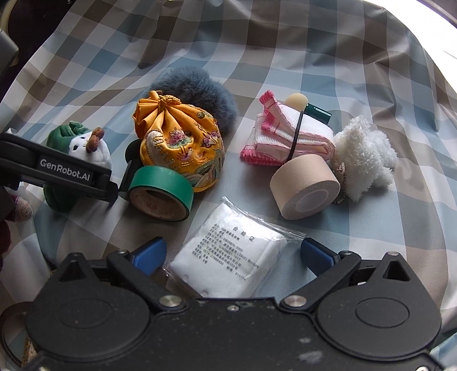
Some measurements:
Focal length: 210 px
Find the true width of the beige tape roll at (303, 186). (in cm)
~4.4 cm
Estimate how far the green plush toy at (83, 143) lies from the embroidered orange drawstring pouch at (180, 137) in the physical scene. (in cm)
~9.0 cm
